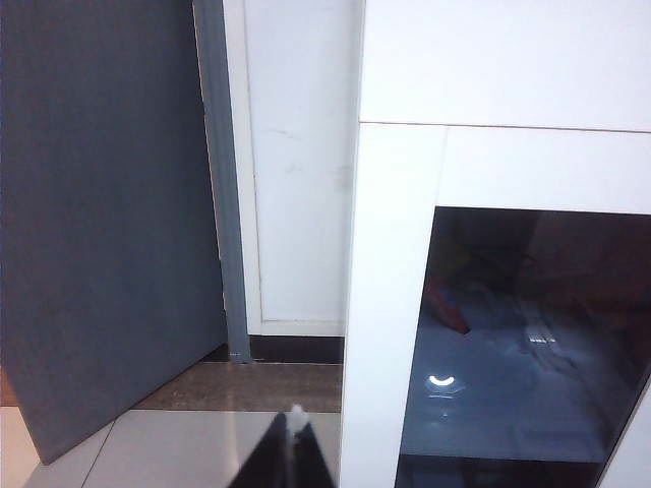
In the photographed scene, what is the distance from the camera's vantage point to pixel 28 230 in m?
0.778

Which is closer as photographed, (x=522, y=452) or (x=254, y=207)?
(x=522, y=452)

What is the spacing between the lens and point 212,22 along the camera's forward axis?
2.701 ft

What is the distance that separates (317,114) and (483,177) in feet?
1.859

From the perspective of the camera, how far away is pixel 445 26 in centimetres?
33.6

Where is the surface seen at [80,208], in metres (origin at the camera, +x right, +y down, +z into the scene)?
(-0.451, -0.065, 0.826)

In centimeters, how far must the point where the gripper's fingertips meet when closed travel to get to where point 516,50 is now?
33.8

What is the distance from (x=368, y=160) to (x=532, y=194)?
14.4cm

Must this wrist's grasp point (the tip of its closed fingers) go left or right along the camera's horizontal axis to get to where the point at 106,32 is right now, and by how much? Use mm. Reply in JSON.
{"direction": "left", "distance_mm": 351}

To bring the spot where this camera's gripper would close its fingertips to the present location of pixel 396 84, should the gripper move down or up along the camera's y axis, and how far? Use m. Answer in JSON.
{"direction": "up", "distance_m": 0.162}

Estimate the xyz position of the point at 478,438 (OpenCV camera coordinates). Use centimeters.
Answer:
(17.8, 23.8, 57.2)

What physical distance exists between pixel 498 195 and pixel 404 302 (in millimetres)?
134

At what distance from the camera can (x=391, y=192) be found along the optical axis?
399 mm

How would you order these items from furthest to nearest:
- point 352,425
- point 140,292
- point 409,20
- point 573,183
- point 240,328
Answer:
point 240,328, point 140,292, point 352,425, point 573,183, point 409,20

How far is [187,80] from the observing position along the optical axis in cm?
89.1

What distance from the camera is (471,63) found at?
347 millimetres

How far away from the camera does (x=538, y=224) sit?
16.42 inches

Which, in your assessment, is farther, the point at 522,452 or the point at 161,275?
the point at 161,275

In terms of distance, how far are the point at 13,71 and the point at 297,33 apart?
1.450ft

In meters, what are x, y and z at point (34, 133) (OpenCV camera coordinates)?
(-0.461, -0.172, 0.712)

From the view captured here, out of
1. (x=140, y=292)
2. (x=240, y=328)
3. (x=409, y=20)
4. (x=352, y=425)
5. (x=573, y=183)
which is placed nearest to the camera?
(x=409, y=20)

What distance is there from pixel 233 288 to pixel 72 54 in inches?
22.99

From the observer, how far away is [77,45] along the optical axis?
710 millimetres

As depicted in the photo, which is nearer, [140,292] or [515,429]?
[515,429]

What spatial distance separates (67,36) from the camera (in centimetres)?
69.3

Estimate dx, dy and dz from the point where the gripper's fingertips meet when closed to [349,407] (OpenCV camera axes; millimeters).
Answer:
(26, 144, 426)

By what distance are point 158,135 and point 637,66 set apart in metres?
0.779
